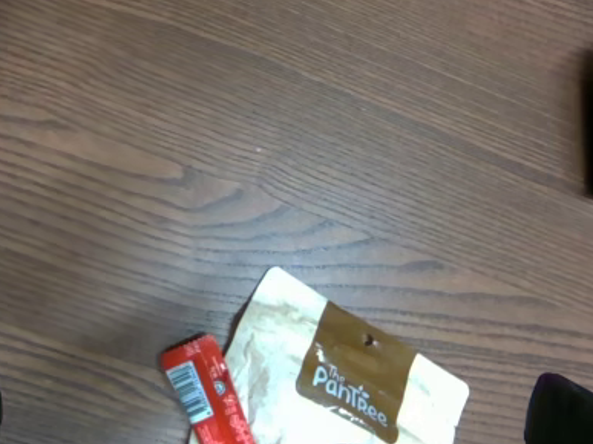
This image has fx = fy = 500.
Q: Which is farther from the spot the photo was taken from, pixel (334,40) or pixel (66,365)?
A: Pixel (334,40).
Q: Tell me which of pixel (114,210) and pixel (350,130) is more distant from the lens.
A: Pixel (350,130).
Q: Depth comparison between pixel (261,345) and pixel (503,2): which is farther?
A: Pixel (503,2).
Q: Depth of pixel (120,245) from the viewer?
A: 11.4 inches.
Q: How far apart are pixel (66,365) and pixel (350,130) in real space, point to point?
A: 9.1 inches.
